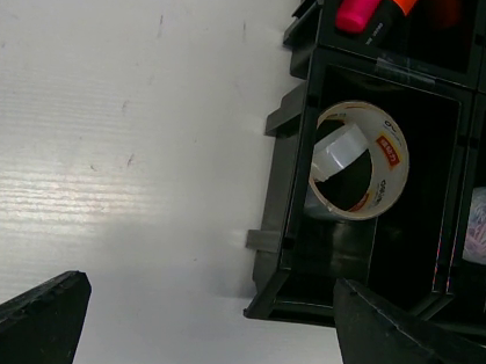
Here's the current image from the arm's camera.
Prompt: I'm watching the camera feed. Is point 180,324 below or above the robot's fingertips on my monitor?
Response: Below.

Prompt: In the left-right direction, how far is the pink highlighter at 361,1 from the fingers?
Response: 10.8 cm to the right.

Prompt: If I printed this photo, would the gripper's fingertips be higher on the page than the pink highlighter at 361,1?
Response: No.

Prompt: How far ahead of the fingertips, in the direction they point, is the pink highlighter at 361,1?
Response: Approximately 28.1 cm.

